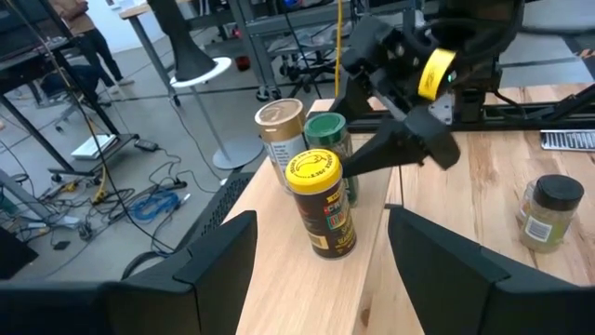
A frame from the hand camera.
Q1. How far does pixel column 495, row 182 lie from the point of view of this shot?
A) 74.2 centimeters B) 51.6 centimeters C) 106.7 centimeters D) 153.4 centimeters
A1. B

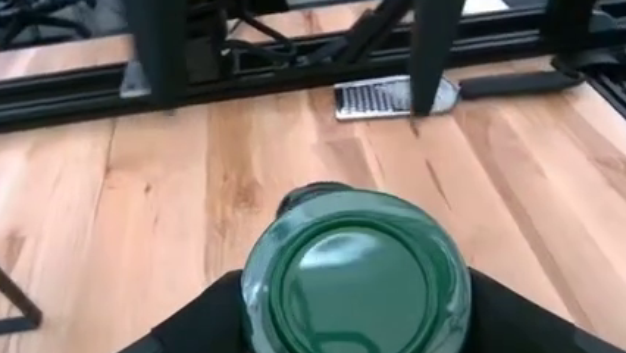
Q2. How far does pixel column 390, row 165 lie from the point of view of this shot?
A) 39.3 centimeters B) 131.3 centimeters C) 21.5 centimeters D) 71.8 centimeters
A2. A

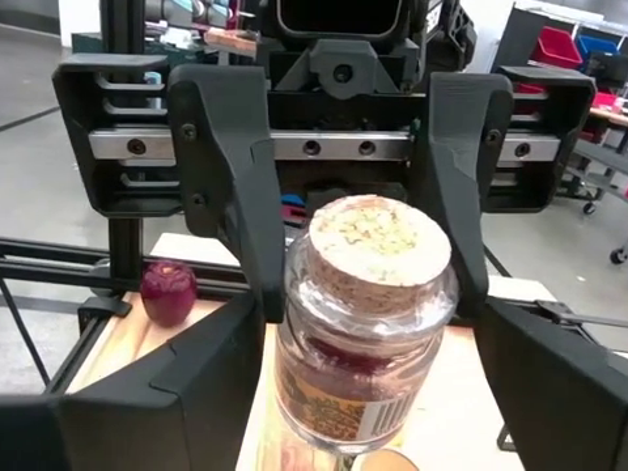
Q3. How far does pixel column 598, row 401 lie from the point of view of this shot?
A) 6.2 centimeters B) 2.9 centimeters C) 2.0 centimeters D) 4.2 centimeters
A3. A

